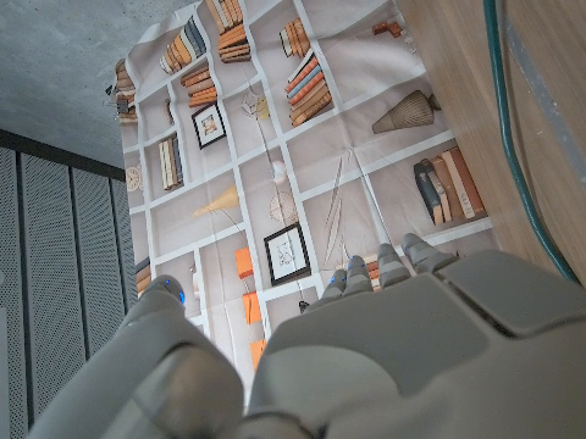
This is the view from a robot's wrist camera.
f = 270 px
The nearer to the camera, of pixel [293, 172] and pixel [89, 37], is pixel [293, 172].
